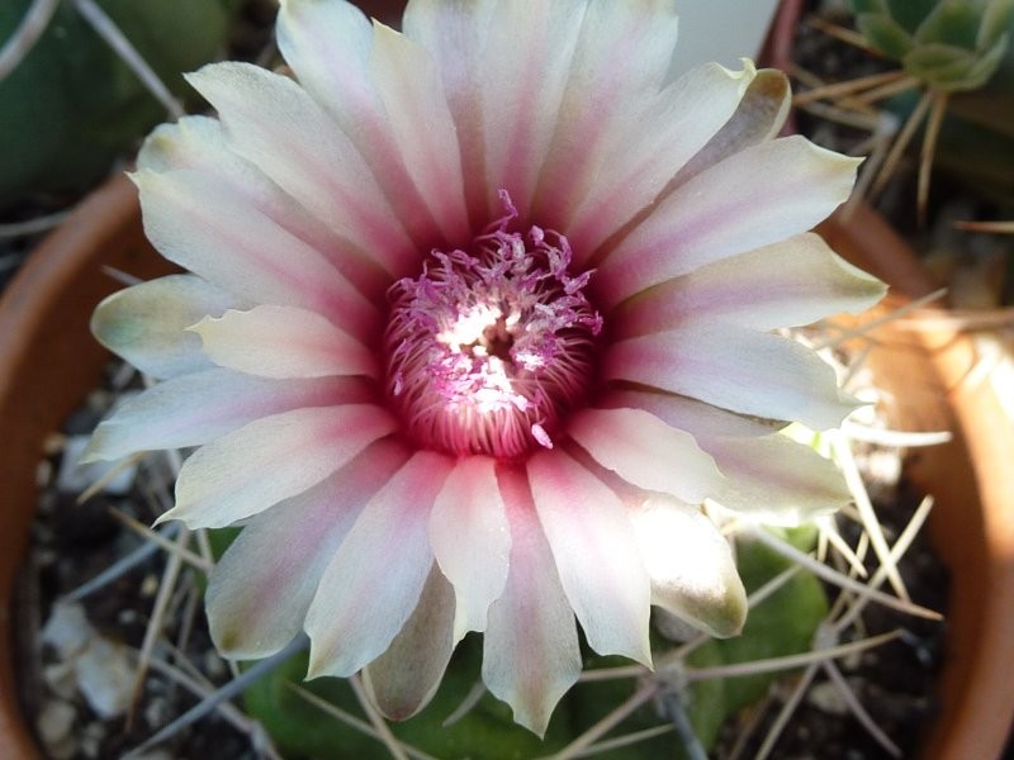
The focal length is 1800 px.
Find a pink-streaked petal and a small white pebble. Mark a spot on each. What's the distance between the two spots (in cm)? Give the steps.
Pink-streaked petal: pixel (211, 408), depth ≈ 13.0 cm
Small white pebble: pixel (107, 677), depth ≈ 18.1 cm
Difference across the image ≈ 3.3 cm
Depth difference = 18.1 - 13.0 = 5.1 cm
Straight-line distance = sqrt(difference across the image^2 + depth difference^2) = sqrt(3.3^2 + 5.1^2) = 6.1 cm
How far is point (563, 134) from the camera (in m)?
0.138
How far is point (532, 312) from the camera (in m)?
0.145
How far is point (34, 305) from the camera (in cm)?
18.5
